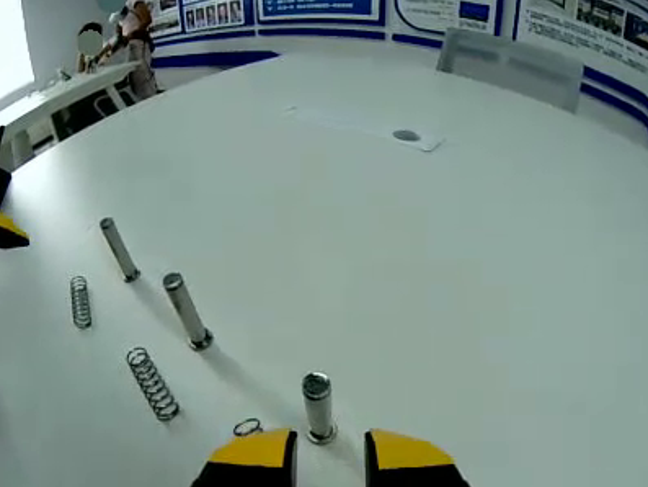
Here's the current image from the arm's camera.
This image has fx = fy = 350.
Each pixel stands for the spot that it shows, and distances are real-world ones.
How far is the spot at column 304, row 241 located from the spot at column 549, row 15? Reply in plain English.
Answer: The distance is about 197.8 centimetres.
How far does the spot at column 142, row 461 sit from the spot at column 191, row 38? Reply in plain English.
Answer: Looks like 392.0 centimetres.
Tell me if the spot at column 604, row 386 is beyond 34 centimetres from the camera.
Answer: Nope.
Give the depth of the spot at column 142, row 461 relative to the camera. Reply in plain English.
Answer: Maybe 14.5 centimetres.
